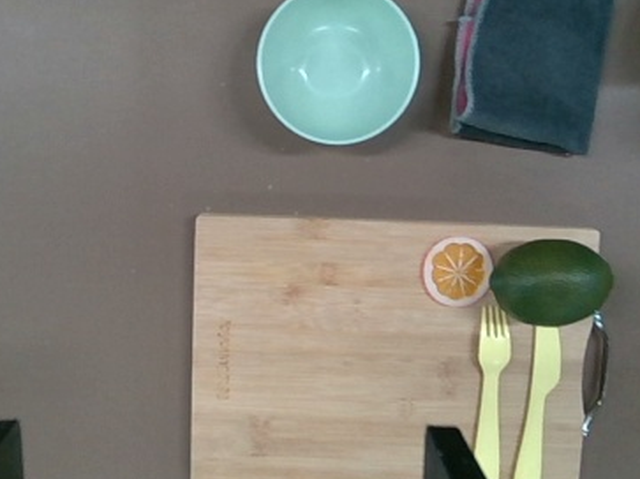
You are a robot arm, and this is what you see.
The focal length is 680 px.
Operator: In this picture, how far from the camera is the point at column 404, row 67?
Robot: 51.1 cm
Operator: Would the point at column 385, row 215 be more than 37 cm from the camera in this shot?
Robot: Yes
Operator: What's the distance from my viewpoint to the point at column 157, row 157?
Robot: 55.8 cm
